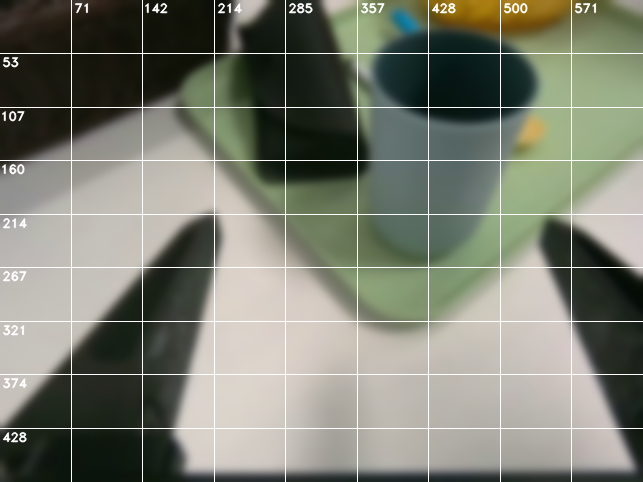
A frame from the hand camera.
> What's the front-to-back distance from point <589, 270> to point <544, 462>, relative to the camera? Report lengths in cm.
10.4 centimetres
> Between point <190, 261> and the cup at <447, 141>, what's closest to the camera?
Point <190, 261>
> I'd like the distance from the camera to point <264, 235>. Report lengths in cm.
27.4 centimetres
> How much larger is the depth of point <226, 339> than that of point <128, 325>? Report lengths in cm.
15.4 centimetres
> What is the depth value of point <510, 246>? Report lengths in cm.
25.9 centimetres
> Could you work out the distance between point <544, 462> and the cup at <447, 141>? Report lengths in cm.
15.5 centimetres
